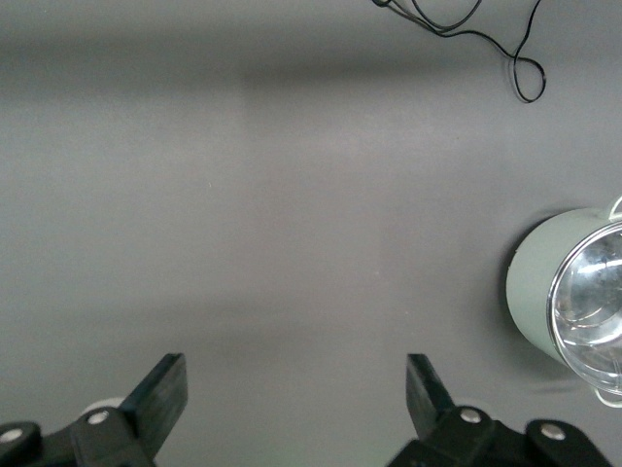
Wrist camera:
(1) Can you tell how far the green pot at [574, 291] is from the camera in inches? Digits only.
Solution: 22.9
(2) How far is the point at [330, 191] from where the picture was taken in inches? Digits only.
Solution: 24.1
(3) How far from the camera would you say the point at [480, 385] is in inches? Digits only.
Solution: 25.8
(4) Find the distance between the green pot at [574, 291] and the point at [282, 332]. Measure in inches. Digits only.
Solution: 18.6
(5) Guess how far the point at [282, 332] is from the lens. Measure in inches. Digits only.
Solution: 25.3
